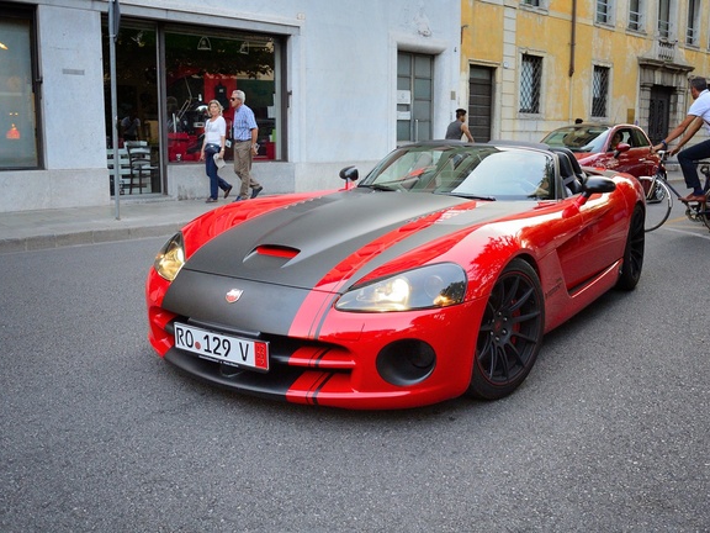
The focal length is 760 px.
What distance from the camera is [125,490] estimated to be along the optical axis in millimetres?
2652

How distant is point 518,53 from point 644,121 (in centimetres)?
879

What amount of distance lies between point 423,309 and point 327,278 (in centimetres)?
46

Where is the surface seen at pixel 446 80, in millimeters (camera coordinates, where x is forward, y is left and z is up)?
(18820, -2269, 4585)

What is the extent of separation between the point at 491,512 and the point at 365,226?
5.63 ft

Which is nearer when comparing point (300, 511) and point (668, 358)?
point (300, 511)

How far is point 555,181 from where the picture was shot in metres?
4.72

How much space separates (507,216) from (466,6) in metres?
16.6

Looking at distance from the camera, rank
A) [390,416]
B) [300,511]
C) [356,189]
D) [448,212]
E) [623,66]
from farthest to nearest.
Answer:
[623,66] > [356,189] > [448,212] > [390,416] > [300,511]

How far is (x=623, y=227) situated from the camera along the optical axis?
545 cm

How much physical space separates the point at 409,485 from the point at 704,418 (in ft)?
5.02

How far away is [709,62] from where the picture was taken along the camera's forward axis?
31.4 meters

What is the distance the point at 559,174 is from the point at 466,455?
2.41 metres

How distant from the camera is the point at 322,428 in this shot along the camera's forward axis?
320cm

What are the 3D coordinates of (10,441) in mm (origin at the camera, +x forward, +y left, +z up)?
(3064, 1389, -703)

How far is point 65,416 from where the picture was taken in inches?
131

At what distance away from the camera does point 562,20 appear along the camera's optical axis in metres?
22.7

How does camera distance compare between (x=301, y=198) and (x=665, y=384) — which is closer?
(x=665, y=384)

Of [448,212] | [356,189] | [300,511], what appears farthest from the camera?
[356,189]

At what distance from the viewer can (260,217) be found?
4170 millimetres

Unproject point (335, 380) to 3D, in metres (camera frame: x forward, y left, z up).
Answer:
(3.19, 0.08, -0.48)

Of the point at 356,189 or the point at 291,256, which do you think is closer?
the point at 291,256

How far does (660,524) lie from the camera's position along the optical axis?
2.48m
